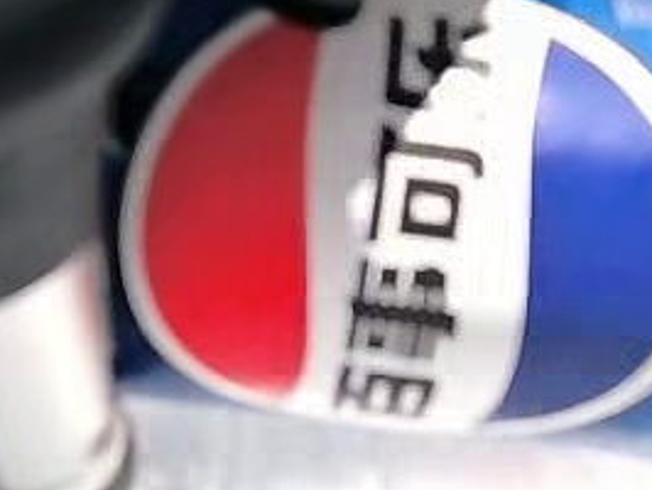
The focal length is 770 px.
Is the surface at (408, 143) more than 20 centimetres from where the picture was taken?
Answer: No.
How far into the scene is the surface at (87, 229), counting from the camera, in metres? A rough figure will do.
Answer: 0.07
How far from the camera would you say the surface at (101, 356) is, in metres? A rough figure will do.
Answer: 0.08
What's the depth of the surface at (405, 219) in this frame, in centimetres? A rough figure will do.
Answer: 8
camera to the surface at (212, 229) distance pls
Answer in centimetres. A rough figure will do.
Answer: 8
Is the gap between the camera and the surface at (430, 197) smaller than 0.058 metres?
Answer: No.
